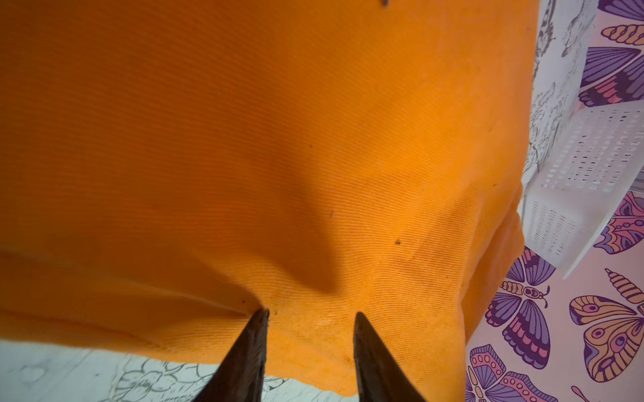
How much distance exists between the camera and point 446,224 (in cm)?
13.0

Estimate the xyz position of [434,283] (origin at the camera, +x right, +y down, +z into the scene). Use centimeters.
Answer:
(7.6, 5.0, 13.9)

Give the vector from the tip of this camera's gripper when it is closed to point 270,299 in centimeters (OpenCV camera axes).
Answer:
(-1.8, -0.7, 0.7)

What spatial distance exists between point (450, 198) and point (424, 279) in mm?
49

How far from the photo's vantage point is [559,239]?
44.0 centimetres

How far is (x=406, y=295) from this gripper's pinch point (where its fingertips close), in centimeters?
7.0

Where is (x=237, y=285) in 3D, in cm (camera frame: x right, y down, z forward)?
(-3.0, 3.4, 9.3)

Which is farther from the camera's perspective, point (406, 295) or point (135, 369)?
point (406, 295)

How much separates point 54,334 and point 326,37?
0.118 m

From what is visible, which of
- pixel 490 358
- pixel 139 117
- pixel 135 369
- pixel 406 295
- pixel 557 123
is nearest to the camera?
pixel 139 117

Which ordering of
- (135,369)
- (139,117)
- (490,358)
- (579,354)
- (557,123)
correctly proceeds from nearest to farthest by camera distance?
(139,117), (135,369), (557,123), (579,354), (490,358)

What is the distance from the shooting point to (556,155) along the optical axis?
1.383 feet

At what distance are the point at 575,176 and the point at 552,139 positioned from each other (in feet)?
0.236

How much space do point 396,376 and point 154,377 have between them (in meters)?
0.110

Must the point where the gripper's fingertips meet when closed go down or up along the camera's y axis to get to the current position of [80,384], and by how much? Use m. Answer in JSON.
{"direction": "down", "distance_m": 0.018}

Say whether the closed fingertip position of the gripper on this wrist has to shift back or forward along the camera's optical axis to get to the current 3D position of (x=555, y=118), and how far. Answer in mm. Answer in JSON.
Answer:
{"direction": "forward", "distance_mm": 274}

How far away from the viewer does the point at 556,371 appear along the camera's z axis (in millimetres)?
540

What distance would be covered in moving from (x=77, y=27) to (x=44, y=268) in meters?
0.062

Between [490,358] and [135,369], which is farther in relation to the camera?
[490,358]

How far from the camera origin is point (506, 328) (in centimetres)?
61.8

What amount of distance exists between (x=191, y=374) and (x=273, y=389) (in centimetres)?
7.6

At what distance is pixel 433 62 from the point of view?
0.079 metres

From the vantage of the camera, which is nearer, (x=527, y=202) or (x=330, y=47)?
(x=330, y=47)

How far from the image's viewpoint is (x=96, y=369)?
3.49 inches

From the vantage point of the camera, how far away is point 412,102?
8.0cm

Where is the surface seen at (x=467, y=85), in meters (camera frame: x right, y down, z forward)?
(0.064, -0.043, 0.093)

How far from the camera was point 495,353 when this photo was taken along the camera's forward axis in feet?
2.020
